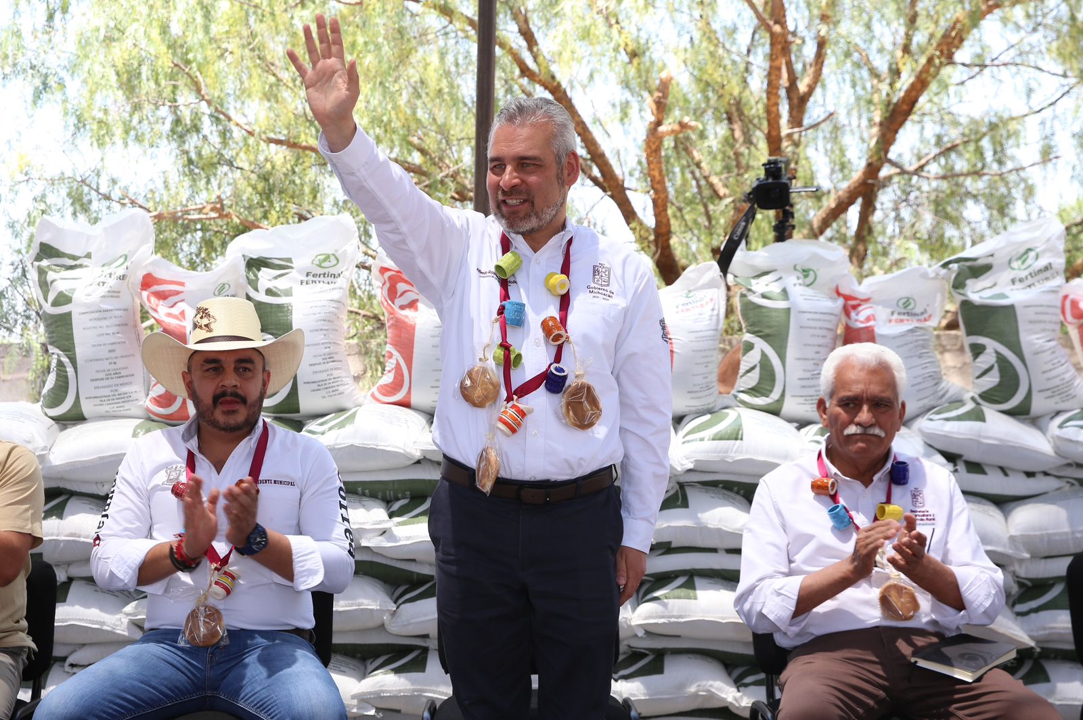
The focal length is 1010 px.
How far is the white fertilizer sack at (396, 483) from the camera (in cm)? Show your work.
Edges: (345, 491), (440, 474)
Actual size ≈ 32.7 cm
Size in the image = √((440 − 345)² + (491 − 474)²) = 97 px
Distance = focal length × actual size / size in the image = 1010 × 32.7 / 97 = 340.5 cm
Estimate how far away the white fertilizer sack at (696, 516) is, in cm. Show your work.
Edges: (658, 516), (748, 516)
Actual size ≈ 30.1 cm
Size in the image = 748 − 658 = 90 px
Distance = focal length × actual size / size in the image = 1010 × 30.1 / 90 = 337.8 cm
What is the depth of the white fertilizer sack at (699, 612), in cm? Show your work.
Edges: (631, 621), (751, 633)
Actual size ≈ 38.7 cm
Size in the image = √((751 − 631)² + (633 − 621)²) = 121 px
Distance = focal length × actual size / size in the image = 1010 × 38.7 / 121 = 323.0 cm
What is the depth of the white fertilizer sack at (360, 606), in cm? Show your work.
Edges: (333, 605), (395, 605)
Actual size ≈ 20.0 cm
Size in the image = 395 − 333 = 62 px
Distance = focal length × actual size / size in the image = 1010 × 20.0 / 62 = 325.8 cm
